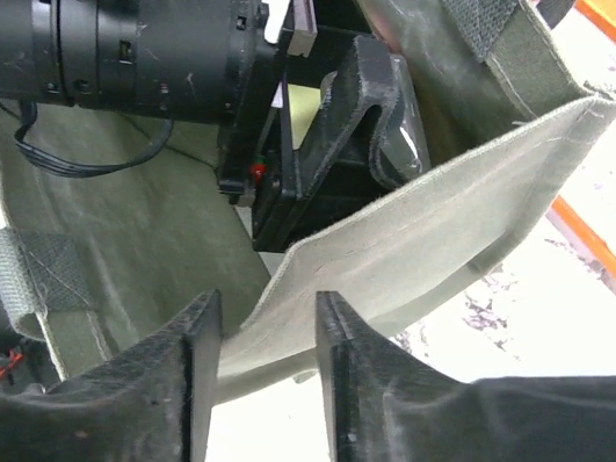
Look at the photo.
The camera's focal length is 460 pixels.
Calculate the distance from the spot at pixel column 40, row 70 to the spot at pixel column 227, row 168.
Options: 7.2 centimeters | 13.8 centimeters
7.2 centimeters
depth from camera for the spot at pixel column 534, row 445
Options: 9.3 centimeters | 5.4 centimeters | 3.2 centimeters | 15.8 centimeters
3.2 centimeters
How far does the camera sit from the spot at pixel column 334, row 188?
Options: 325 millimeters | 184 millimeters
184 millimeters
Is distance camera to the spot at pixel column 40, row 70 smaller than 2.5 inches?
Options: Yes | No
No
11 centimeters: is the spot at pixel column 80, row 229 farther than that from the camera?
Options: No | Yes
Yes
